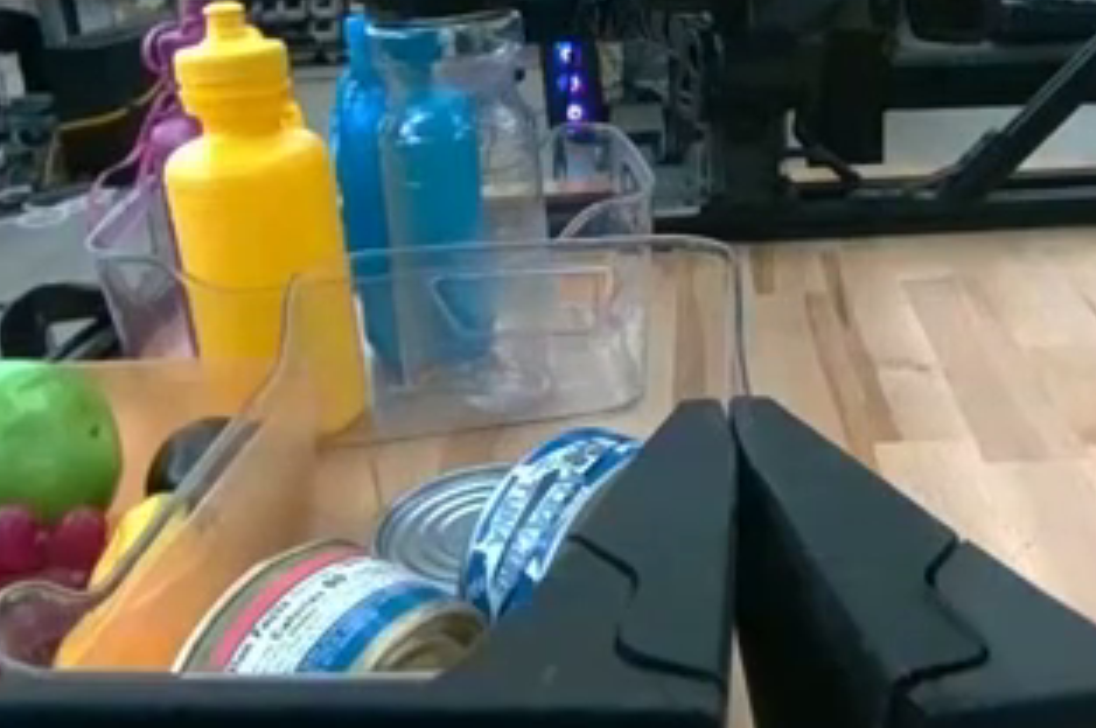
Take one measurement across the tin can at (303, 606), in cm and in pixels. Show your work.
Physical size: about 6.0 cm
Edges: (210, 609), (462, 603)
Size in pixels = sqrt((462 - 210)^2 + (609 - 603)^2) = 252 px
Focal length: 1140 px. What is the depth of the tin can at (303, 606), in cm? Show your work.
Distance from the camera = focal length * physical size / size in pixels = 1140 * 6.0 / 252 = 27.1 cm
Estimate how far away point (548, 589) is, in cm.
6.8
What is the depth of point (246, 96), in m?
0.48
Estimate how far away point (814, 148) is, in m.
0.81
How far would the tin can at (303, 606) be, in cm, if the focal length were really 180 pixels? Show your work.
Distance from the camera = focal length * physical size / size in pixels = 180 * 6.0 / 252 = 4.3 cm
